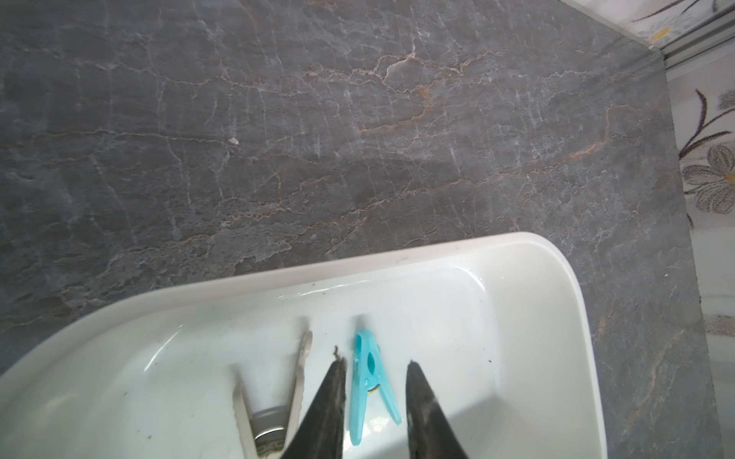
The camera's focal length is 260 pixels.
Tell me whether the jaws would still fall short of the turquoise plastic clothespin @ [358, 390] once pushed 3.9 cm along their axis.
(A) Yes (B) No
B
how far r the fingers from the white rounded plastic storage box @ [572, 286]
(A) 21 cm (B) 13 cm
B
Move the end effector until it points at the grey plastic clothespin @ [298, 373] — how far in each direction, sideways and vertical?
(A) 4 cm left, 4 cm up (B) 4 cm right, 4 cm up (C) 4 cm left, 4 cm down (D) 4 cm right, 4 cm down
C
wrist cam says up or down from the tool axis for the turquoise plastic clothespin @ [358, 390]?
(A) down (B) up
A
